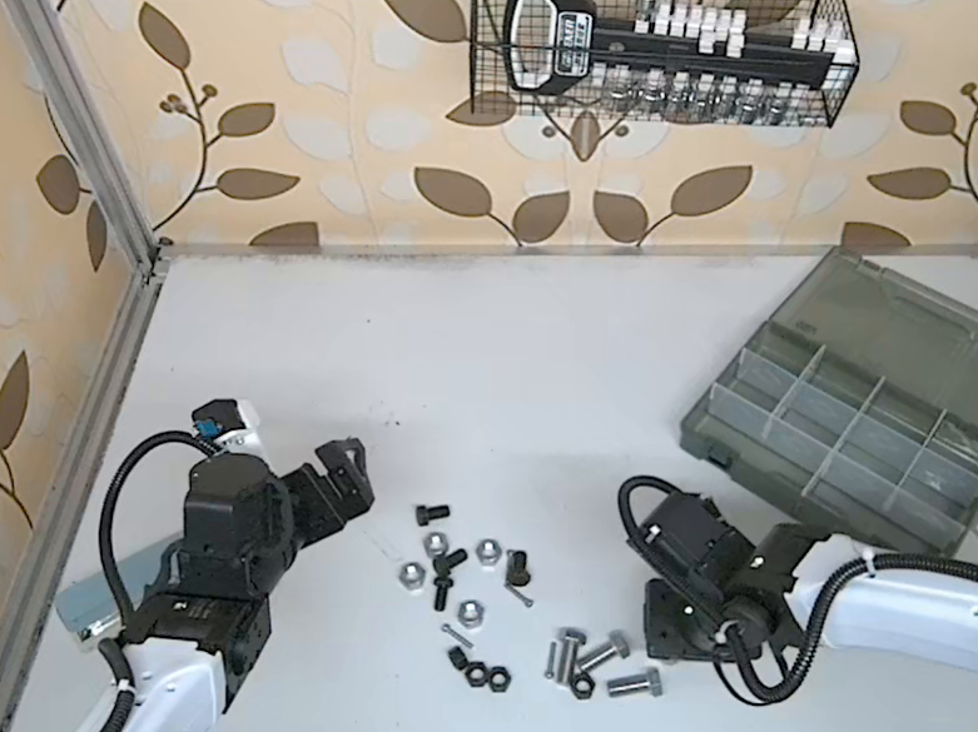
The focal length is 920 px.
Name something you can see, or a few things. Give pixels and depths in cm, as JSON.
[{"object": "grey plastic organizer box", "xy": [875, 403], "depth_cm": 105.9}, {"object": "black hex nut pair", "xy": [477, 675], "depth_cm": 87.9}]
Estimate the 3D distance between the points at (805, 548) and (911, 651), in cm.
9.8
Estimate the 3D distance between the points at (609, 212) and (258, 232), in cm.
47.4
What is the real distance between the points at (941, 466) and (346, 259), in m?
0.760
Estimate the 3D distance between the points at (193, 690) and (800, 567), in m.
0.401
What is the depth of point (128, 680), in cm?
56.0
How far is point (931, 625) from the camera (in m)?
0.537
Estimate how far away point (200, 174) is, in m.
1.175
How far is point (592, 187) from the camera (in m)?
1.187
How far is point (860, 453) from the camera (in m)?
1.029
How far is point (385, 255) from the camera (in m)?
1.231
